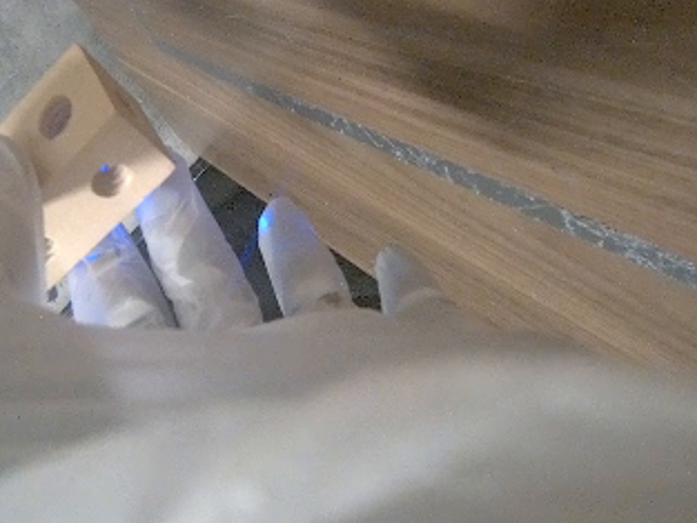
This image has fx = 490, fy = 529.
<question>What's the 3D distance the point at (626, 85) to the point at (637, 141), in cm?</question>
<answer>2.2 centimetres</answer>
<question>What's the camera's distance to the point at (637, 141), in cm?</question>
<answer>19.8 centimetres</answer>
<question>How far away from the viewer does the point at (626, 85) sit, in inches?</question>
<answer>7.3 inches</answer>
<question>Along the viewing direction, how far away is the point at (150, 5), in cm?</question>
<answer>42.2 centimetres</answer>
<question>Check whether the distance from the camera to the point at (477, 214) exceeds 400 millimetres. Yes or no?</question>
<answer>No</answer>
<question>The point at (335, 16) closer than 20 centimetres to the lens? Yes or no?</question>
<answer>No</answer>
